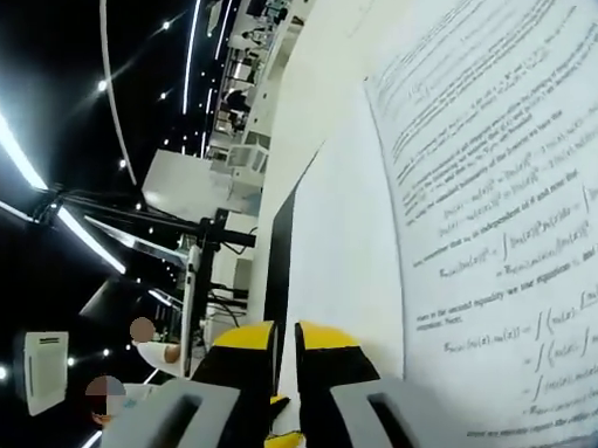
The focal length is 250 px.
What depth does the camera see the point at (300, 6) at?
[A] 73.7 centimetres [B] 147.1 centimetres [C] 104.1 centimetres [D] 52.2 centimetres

B

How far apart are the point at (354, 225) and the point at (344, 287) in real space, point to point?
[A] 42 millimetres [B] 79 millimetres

A

